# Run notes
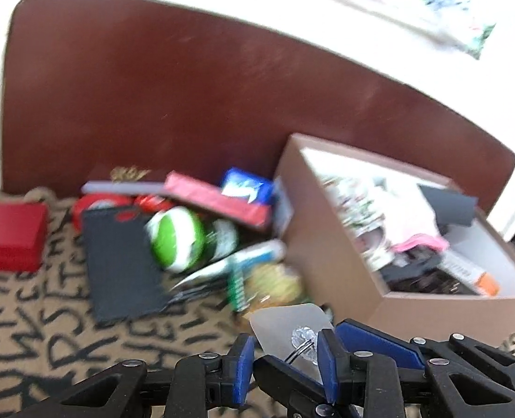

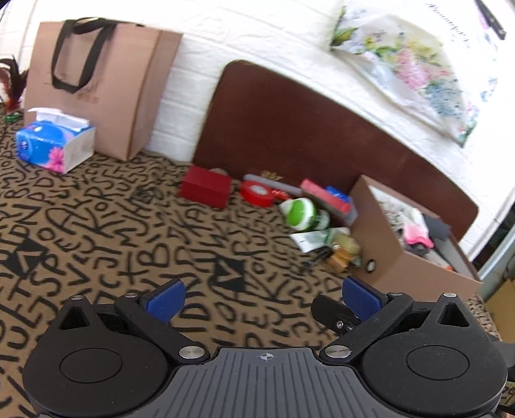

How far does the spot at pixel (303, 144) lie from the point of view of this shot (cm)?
52.2
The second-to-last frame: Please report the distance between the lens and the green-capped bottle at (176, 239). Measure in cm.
32.2
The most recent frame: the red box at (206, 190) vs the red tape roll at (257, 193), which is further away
red tape roll
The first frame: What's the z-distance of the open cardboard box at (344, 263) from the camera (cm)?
28.1
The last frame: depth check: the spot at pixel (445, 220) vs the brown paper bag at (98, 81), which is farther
spot at pixel (445, 220)
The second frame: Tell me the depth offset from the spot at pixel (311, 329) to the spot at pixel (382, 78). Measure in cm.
15.9
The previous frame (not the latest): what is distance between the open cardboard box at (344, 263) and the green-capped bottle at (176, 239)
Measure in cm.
15.5
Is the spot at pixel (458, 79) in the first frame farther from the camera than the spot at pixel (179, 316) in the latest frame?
yes
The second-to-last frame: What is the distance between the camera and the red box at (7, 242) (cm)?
25.6
